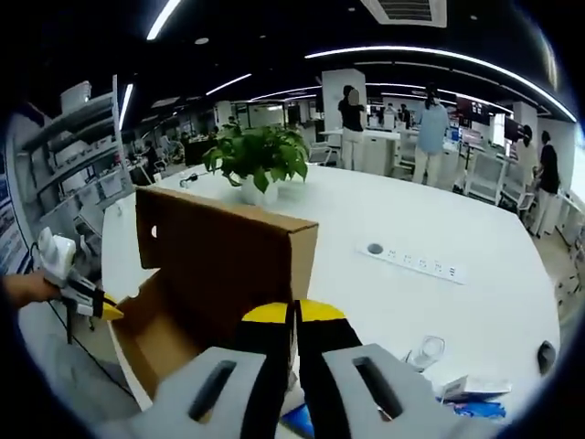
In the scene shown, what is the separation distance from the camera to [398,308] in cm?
28.7

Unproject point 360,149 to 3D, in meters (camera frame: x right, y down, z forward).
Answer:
(1.043, -1.038, 2.758)

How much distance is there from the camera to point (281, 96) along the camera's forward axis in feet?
17.131

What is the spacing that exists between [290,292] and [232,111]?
6.516m

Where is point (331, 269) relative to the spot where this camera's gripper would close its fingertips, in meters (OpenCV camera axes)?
(0.070, 0.060, 0.274)

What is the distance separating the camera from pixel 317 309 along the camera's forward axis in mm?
99

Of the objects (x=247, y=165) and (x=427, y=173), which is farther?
(x=427, y=173)

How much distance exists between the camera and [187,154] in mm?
2590

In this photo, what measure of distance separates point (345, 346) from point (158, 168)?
5906mm

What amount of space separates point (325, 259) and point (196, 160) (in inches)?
112.73

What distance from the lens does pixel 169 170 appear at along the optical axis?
14.237 ft

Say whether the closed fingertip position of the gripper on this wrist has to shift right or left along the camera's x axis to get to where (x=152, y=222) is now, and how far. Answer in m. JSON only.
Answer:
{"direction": "left", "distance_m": 0.257}

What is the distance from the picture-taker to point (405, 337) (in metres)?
0.232

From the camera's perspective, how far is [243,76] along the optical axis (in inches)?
169.19

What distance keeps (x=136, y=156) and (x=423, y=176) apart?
681.8cm

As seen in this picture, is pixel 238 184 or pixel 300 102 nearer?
pixel 238 184

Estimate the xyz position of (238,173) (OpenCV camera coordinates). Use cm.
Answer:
(-18.4, -14.2, 60.9)

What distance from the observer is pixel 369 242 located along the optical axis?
18.32 inches

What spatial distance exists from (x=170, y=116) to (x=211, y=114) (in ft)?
4.639

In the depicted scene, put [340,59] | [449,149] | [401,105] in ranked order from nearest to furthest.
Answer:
[449,149] < [340,59] < [401,105]

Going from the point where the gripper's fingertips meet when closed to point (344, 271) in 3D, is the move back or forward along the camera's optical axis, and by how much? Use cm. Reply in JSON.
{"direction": "forward", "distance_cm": 26.5}

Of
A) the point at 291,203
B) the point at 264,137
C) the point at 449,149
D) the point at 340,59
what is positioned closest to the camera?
the point at 264,137

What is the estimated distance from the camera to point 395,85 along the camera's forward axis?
170.76 inches

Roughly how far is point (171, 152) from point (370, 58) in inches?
249.13

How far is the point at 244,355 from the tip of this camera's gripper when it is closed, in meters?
0.077

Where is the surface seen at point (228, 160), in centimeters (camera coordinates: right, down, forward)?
(-21.2, -18.0, 58.1)

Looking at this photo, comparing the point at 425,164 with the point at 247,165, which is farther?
the point at 425,164
